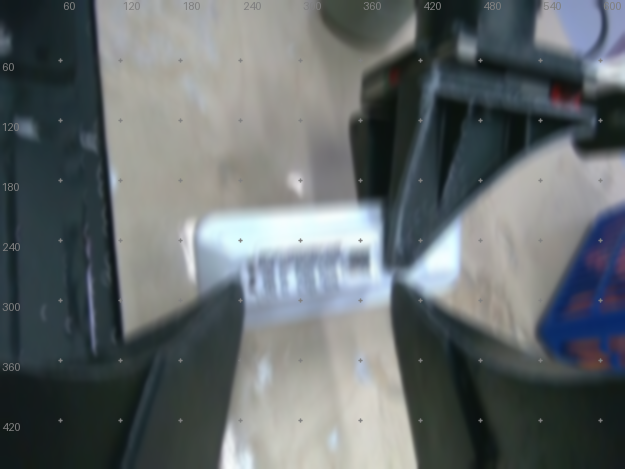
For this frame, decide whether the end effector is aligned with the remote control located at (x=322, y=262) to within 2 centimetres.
Yes.
